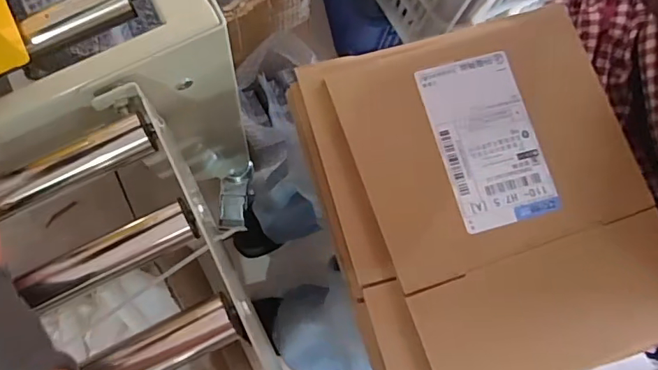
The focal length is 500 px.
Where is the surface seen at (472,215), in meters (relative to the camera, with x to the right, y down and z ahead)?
(0.103, 0.023, 0.381)

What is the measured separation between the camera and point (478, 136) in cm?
39.4

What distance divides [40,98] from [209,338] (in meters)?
0.201

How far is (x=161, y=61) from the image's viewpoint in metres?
0.349

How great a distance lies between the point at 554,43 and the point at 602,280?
0.601 feet

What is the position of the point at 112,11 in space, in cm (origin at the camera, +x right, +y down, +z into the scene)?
(-16.0, -12.8, 35.1)

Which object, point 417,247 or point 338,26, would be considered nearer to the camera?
point 417,247

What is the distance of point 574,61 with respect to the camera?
41.4cm

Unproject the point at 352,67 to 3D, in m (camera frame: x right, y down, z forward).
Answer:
(0.017, -0.092, 0.397)

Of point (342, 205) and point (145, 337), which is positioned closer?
point (145, 337)

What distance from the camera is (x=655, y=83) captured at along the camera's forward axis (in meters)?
0.412

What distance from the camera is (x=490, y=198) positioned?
386 mm

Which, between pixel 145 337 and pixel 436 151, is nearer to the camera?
pixel 145 337

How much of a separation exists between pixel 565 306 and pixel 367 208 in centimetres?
15.8

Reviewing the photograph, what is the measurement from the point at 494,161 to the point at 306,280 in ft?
1.734

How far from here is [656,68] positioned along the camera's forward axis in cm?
41.0

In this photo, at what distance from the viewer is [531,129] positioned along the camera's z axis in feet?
1.314

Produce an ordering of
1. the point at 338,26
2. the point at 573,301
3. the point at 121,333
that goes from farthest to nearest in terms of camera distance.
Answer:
the point at 338,26 > the point at 121,333 > the point at 573,301

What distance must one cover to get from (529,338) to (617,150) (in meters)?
0.157

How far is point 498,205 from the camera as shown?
38.6 cm

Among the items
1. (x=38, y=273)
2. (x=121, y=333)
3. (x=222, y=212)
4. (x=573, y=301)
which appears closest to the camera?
(x=38, y=273)

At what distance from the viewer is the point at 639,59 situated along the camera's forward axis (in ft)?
1.400

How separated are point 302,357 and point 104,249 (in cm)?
40.5
